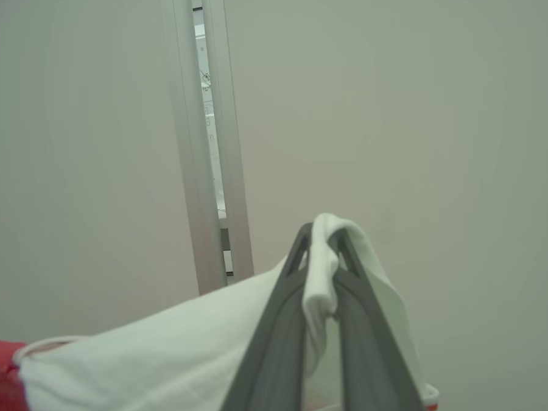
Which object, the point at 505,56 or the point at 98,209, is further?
the point at 98,209

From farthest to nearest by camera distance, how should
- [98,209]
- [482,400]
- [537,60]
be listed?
1. [98,209]
2. [482,400]
3. [537,60]

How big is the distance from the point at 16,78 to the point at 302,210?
502 mm

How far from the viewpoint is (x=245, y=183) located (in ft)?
1.510

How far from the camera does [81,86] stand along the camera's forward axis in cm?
49.2

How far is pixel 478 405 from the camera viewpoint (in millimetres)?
394

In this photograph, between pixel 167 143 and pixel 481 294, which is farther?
pixel 167 143

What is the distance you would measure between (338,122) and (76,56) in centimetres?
41.5

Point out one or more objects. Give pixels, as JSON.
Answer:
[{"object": "white sleeve", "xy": [166, 354]}]

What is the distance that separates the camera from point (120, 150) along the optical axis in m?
0.495

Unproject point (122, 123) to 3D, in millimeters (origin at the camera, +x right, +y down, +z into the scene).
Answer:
(-233, -127, 491)

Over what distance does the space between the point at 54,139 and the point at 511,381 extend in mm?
789

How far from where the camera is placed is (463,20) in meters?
0.367

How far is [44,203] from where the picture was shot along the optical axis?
51.8 centimetres

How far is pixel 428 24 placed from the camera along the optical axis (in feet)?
1.241

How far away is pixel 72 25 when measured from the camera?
0.485 m

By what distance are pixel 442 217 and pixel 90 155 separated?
545mm

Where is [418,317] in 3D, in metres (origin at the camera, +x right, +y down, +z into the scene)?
(0.205, 0.159, 0.401)
